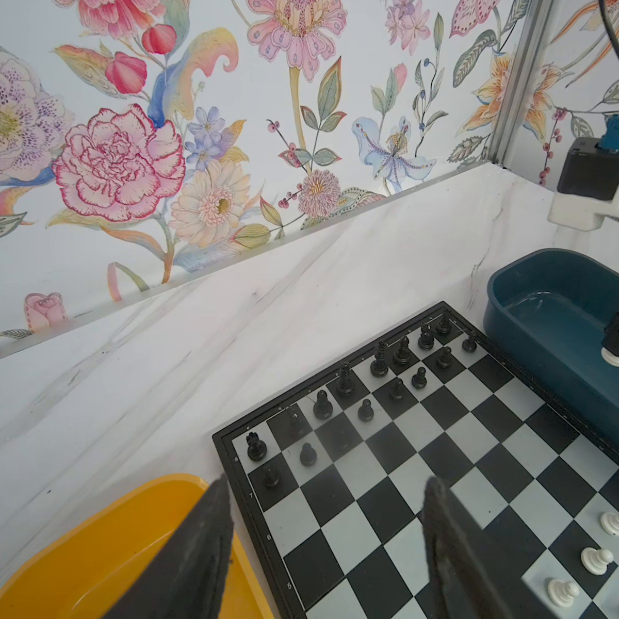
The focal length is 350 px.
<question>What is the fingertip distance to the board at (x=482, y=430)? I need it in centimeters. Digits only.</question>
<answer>29.5</answer>
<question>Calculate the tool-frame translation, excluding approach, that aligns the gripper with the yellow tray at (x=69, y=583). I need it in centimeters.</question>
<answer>left: 19.3, then down: 20.8</answer>
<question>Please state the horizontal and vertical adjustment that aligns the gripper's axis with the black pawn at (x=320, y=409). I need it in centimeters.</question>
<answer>left: 0.4, then down: 16.2</answer>
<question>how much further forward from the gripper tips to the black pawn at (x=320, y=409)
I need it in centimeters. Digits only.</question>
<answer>20.8</answer>
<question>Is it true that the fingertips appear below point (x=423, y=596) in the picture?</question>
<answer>no</answer>
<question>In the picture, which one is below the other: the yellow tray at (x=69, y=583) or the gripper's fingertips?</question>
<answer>the yellow tray at (x=69, y=583)</answer>
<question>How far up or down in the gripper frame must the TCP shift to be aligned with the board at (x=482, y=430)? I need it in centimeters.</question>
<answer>down: 17.0</answer>
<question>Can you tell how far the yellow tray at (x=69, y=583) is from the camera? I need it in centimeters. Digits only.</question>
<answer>26.2</answer>
